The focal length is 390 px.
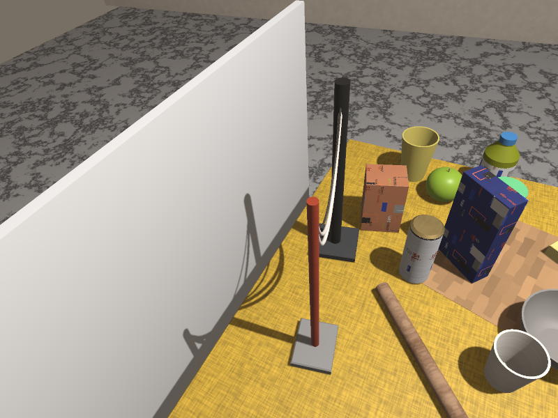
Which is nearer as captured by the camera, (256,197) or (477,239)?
(477,239)

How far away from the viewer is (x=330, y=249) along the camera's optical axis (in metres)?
0.752

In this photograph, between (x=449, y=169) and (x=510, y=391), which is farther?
(x=449, y=169)

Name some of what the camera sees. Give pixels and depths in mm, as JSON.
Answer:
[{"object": "can", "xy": [420, 248], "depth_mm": 628}, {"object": "box", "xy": [383, 197], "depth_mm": 725}, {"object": "cup", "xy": [517, 359], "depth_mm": 570}]

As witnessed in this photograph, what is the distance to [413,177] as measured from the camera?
2.882 ft

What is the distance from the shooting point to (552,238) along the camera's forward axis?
0.749 m

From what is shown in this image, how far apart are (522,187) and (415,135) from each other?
0.811ft

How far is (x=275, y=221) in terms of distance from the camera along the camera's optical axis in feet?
3.512

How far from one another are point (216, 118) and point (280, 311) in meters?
0.361

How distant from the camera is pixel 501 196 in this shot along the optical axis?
57.1cm

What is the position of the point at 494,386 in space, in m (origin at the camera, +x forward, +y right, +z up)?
(0.565, 0.316, -0.260)

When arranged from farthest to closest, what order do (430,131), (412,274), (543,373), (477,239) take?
(430,131)
(412,274)
(477,239)
(543,373)

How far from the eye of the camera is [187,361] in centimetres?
85.2

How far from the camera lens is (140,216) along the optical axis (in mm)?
584

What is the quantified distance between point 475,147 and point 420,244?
212.3 centimetres

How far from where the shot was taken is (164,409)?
0.824 meters

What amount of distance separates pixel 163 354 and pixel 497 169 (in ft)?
2.507

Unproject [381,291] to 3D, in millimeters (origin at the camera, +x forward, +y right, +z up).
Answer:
(672, 178, -144)
